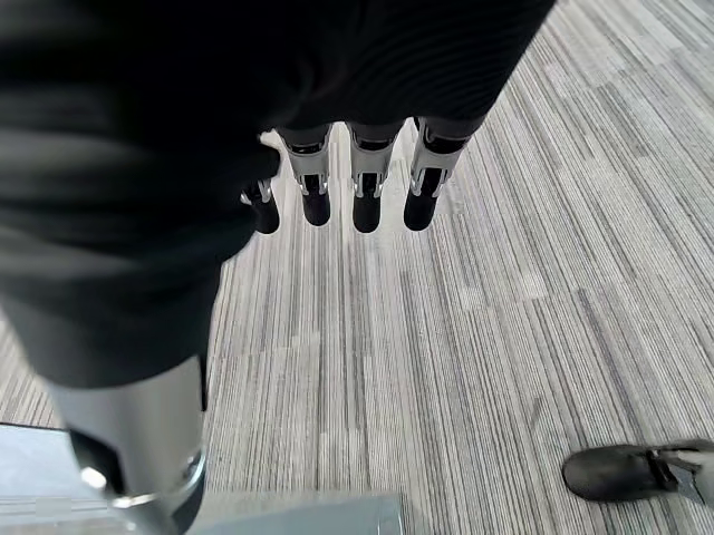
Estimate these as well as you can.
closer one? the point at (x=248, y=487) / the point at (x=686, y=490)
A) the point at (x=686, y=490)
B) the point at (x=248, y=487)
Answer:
A
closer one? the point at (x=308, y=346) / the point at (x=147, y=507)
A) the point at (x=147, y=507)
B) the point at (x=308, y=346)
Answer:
A
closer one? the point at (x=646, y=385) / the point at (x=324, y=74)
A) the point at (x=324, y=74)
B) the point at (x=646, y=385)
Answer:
A
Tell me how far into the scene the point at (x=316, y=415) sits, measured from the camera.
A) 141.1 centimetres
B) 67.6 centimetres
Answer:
B
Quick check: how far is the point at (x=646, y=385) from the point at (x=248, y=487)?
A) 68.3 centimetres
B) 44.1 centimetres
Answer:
A
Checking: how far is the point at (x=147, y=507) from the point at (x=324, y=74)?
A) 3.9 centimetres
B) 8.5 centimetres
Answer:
B
